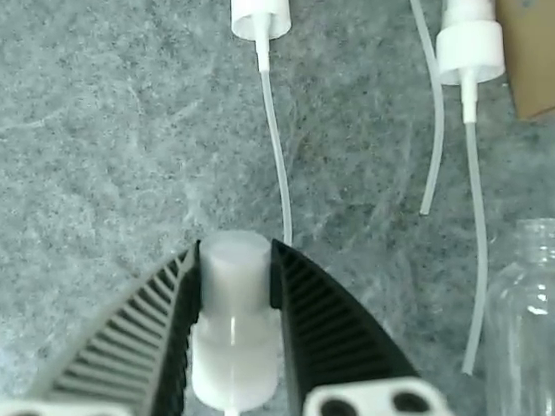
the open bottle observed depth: 17 cm.
